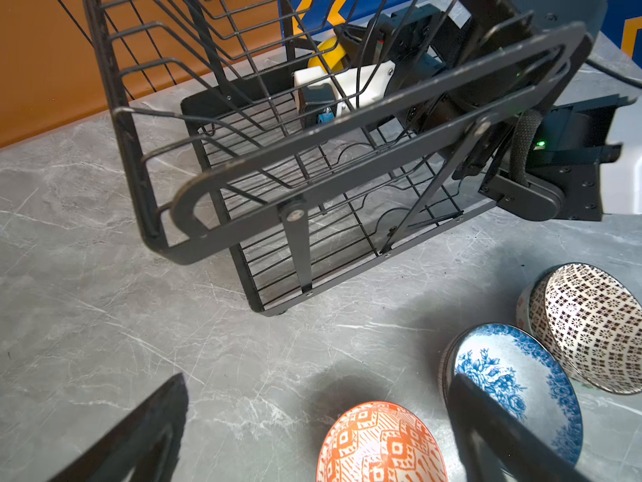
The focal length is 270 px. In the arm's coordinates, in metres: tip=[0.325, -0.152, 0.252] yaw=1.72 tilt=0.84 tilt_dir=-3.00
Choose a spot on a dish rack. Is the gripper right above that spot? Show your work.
Dish rack: at (327, 196)
Going straight down, the gripper lands at: (315, 361)
Error right in the image ≈ 0.005 m
Error up in the image ≈ 0.073 m
Image right, in the arm's axes = (cos(yaw), sin(yaw)) = (cos(1.72), sin(1.72)) = (-0.149, 0.989)
Image up, in the arm's axes = (-sin(yaw), cos(yaw)) = (-0.989, -0.149)
Move = error right * image right + error up * image up = 0.005 * (-0.149, 0.989) + 0.073 * (-0.989, -0.149) = (-0.073, -0.006) m
Target = tip + move = (0.325, -0.152) + (-0.073, -0.006) = (0.252, -0.158) m
Distance to move = sqrt((-0.073)^2 + (-0.006)^2) = 0.073 m
Lined up (within 0.02 m)? 0.073 >= 0.02, so no
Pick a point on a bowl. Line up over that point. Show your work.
Bowl: at (378, 442)
Going straight down, the gripper lands at: (315, 361)
Error right in the image ≈ 0.068 m
Error up in the image ≈ -0.075 m
Image right, in the arm's axes = (cos(yaw), sin(yaw)) = (cos(1.72), sin(1.72)) = (-0.149, 0.989)
Image up, in the arm's axes = (-sin(yaw), cos(yaw)) = (-0.989, -0.149)
Move = error right * image right + error up * image up = 0.068 * (-0.149, 0.989) + (-0.075) * (-0.989, -0.149) = (0.064, 0.078) m
Target = tip + move = (0.325, -0.152) + (0.064, 0.078) = (0.389, -0.074) m
Distance to move = sqrt(0.064^2 + 0.078^2) = 0.101 m
Lined up already (within 0.02 m)? 0.101 >= 0.02, so no
